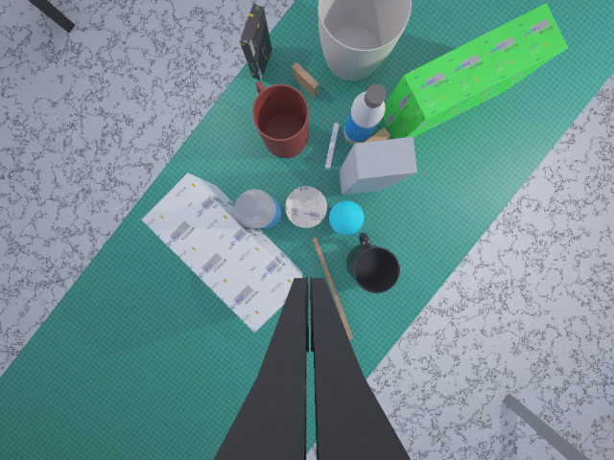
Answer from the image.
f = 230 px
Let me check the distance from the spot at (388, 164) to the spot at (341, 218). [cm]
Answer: 13.2
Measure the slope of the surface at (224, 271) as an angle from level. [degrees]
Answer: 0
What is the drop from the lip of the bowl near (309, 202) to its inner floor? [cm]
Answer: 2.2
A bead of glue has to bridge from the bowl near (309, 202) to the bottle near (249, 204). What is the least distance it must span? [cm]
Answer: 1.0
